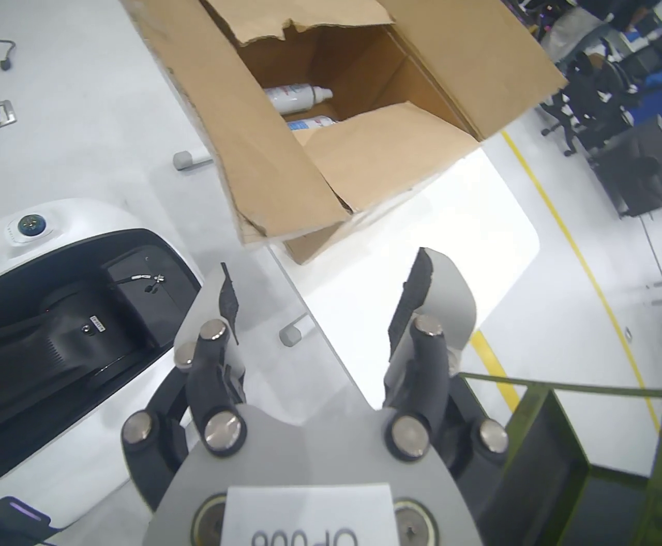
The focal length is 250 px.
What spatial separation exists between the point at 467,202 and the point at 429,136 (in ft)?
0.93

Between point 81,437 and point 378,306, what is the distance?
0.58 m

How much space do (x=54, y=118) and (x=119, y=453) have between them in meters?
1.14

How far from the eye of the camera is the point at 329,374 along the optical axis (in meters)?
0.93

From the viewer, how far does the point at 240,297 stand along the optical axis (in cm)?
91.5

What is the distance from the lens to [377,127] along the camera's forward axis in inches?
11.40

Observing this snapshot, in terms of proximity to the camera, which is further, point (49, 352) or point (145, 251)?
point (145, 251)

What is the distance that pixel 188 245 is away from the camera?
89.9 cm

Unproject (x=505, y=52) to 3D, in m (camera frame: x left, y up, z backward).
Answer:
(-0.228, 0.256, -0.269)

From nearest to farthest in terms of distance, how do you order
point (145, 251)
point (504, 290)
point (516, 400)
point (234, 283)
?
point (504, 290) → point (145, 251) → point (234, 283) → point (516, 400)

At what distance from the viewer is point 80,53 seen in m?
0.92

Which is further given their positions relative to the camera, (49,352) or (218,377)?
(49,352)

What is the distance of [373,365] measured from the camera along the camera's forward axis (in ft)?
1.15

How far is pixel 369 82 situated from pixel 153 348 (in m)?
0.72

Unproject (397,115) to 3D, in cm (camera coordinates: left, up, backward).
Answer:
(-10.3, 19.4, -31.3)

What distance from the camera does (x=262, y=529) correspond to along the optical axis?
0.04 metres

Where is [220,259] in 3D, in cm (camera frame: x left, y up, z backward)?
(36.4, 1.8, -92.4)

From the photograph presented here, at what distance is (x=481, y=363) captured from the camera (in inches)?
46.76

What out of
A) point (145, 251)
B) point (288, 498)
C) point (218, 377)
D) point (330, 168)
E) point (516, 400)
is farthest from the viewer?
point (516, 400)

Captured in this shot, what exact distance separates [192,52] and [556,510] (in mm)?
1277

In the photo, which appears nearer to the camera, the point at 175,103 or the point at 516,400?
the point at 175,103

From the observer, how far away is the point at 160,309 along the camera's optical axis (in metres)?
0.62

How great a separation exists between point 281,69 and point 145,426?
1.612ft
